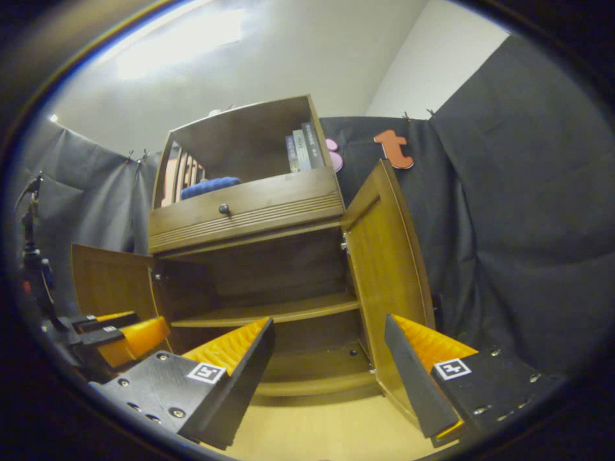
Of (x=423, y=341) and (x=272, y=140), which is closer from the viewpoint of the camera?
(x=423, y=341)

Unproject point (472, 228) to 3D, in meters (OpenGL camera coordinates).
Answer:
(0.831, 0.015, -0.819)

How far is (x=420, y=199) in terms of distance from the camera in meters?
0.894

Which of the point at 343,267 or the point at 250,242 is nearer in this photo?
the point at 250,242

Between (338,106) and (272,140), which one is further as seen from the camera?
(338,106)

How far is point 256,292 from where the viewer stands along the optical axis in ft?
2.584

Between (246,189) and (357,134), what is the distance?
31.86 inches

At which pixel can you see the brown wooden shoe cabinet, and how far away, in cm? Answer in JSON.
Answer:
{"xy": [248, 209], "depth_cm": 49.6}

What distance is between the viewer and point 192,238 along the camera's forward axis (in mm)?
479

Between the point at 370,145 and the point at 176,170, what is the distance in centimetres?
94.7

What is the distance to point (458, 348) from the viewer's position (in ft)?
0.246

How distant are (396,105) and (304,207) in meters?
1.786

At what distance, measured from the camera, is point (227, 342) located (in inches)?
4.15

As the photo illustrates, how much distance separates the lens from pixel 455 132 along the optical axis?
857 millimetres

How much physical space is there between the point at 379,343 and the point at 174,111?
2.734 metres

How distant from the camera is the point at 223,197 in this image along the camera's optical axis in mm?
510

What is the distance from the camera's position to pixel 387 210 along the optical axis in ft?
0.730

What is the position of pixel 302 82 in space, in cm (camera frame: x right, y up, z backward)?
(-10.6, 176.7, -168.1)
